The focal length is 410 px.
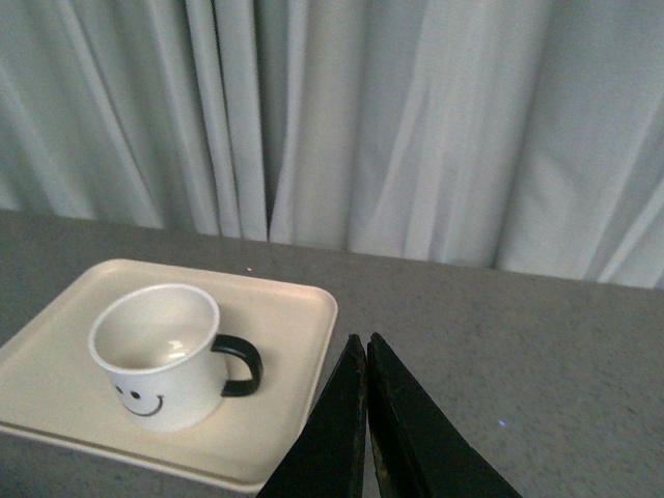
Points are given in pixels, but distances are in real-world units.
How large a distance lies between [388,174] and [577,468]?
1.036 ft

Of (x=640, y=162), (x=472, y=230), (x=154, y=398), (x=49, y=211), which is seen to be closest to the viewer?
(x=154, y=398)

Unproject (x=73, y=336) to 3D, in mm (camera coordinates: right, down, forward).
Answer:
(-272, 87, 430)

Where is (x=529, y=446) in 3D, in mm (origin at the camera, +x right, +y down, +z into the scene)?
(157, 154, 327)

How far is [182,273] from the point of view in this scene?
51.0 centimetres

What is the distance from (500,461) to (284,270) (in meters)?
0.316

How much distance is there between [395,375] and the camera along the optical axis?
0.082 m

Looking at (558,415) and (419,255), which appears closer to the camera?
(558,415)

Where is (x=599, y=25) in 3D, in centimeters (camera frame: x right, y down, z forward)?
(21.6, -18.5, 33.1)

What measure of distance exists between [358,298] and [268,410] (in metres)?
0.174

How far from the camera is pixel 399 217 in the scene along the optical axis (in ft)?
1.634

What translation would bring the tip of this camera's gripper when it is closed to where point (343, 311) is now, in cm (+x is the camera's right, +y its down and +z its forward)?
(0.5, 4.2, 36.0)

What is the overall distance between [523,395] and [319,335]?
19.9cm

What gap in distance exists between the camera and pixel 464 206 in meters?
0.491

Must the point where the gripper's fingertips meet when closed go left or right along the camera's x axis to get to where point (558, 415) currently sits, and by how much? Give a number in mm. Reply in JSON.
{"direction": "right", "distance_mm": 185}

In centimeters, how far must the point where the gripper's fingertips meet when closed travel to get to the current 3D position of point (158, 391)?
24.5

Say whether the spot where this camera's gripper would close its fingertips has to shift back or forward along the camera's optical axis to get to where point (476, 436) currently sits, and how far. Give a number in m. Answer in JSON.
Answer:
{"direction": "forward", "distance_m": 0.233}

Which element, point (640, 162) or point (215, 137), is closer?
point (640, 162)

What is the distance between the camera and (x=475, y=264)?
545 millimetres

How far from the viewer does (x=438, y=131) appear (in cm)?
41.9

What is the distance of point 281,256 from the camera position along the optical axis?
552 millimetres

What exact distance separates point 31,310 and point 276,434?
13.16 inches

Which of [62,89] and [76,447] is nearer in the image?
[76,447]

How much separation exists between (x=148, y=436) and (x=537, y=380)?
345 millimetres

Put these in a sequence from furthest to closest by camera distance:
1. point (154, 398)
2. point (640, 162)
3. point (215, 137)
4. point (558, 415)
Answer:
point (215, 137), point (640, 162), point (558, 415), point (154, 398)

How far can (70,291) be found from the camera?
480 mm

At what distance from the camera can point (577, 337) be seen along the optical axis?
42.5cm
